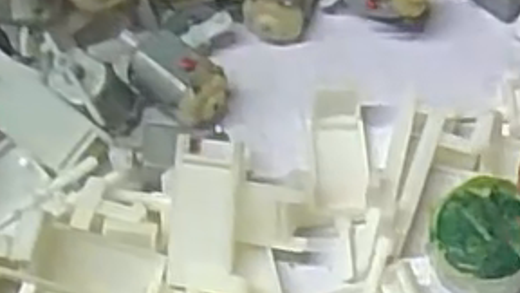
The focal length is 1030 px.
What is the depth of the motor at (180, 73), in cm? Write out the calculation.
Opposite edges: (122, 31), (223, 115)
Actual span ~ 4.0 cm
Apparent span = sqrt((223 - 122)**2 + (115 - 31)**2) = 131 px
Depth = focal length * actual span / apparent span = 1030 * 4.0 / 131 = 31.5 cm
